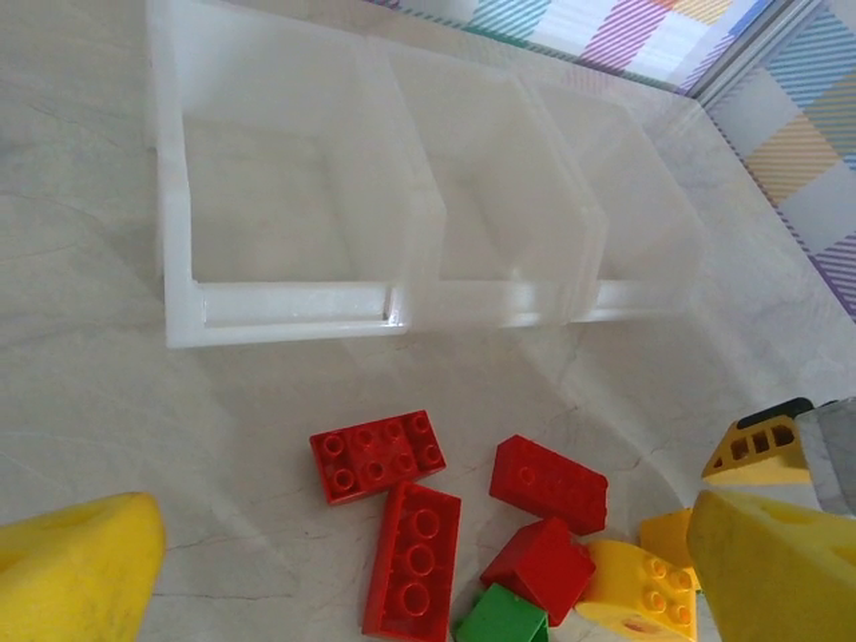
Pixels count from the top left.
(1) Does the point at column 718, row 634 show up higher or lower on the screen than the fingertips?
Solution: lower
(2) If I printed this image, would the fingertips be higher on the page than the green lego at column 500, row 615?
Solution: yes
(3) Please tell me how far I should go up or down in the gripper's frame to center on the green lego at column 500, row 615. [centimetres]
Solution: down by 14.8
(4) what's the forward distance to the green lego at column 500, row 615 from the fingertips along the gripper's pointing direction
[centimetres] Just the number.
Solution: 8.4
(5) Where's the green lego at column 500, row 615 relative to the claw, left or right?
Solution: right
